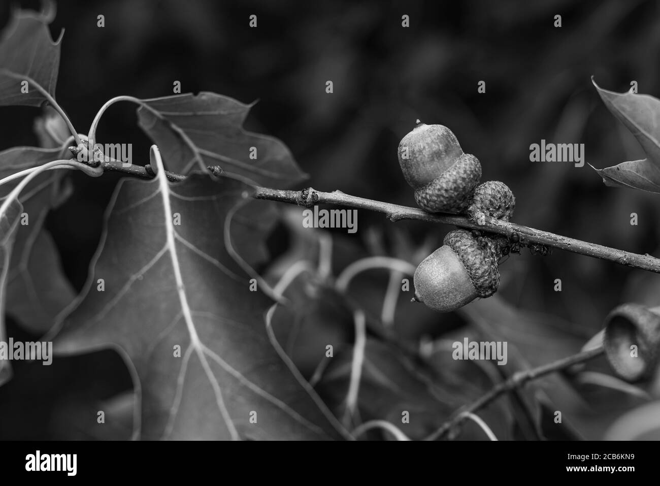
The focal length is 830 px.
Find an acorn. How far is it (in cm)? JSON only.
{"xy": [438, 169], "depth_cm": 17.7}
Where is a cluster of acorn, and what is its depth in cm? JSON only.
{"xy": [457, 197], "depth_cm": 17.5}
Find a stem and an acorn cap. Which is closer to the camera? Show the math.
Stem: pixel (513, 386), depth: about 20.0 cm
Acorn cap: pixel (451, 187), depth: about 17.5 cm
Compare the depths: 17.5 < 20.0
Closer to the camera: acorn cap
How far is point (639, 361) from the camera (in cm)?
17.4
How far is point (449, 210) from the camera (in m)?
0.179
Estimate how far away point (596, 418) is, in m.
0.256
